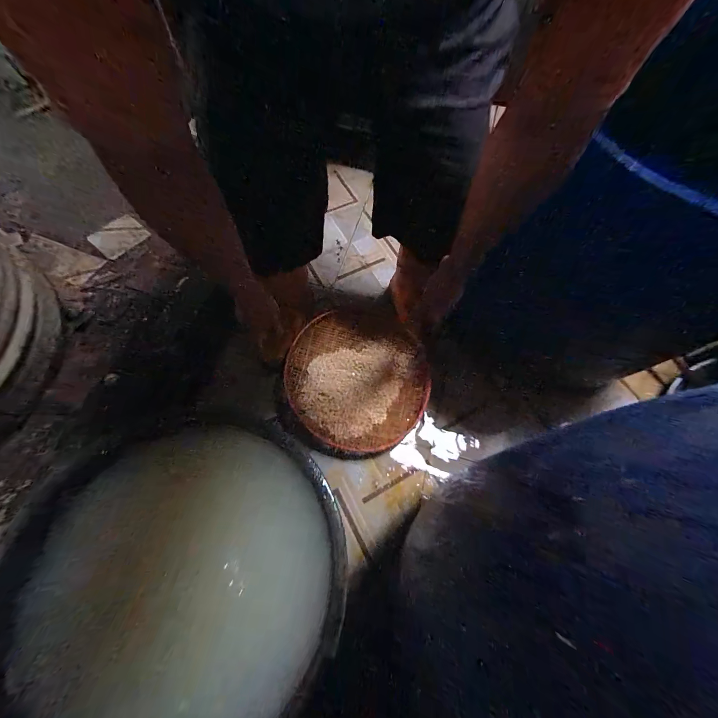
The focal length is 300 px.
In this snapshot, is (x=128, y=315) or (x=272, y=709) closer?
(x=272, y=709)

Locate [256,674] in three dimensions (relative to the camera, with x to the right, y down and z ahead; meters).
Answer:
(-0.134, 0.410, 0.394)

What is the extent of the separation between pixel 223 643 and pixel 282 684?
9.3 centimetres

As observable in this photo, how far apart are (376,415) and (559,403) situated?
1.398 feet

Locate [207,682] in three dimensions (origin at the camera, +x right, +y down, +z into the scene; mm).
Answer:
(-188, 400, 374)

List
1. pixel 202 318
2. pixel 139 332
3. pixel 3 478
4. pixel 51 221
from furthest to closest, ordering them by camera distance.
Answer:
pixel 51 221, pixel 202 318, pixel 139 332, pixel 3 478

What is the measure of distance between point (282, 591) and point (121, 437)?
0.476m

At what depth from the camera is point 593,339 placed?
44.8 cm

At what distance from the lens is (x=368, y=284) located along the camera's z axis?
103.0cm

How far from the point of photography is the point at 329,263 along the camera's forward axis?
3.384ft

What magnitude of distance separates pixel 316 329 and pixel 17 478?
2.258 feet

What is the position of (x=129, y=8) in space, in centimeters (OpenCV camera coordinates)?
(-43.9, -67.1, 57.9)

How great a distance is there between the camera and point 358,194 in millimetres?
1148

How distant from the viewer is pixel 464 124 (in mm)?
481

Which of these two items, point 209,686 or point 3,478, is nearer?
point 209,686

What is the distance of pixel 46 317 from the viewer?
611mm

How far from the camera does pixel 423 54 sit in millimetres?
414

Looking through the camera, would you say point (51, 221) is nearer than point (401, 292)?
No

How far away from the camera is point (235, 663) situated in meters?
0.392

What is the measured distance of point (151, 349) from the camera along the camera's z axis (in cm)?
72.9

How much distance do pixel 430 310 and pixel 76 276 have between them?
0.983 metres

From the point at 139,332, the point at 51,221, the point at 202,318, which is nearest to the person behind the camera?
the point at 139,332

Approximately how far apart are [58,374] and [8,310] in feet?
0.606
